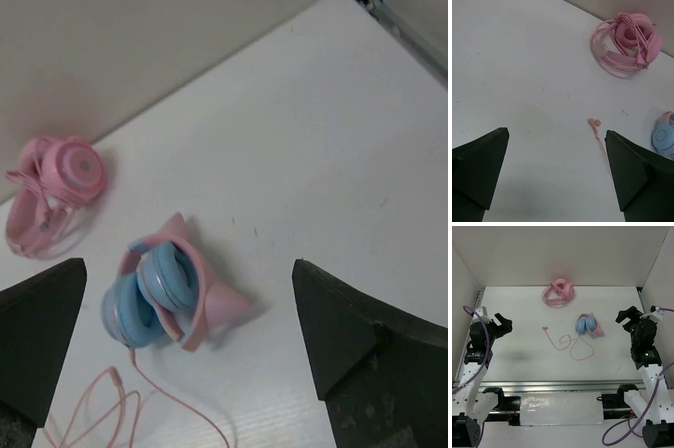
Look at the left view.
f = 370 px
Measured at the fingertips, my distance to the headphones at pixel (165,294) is 10in.
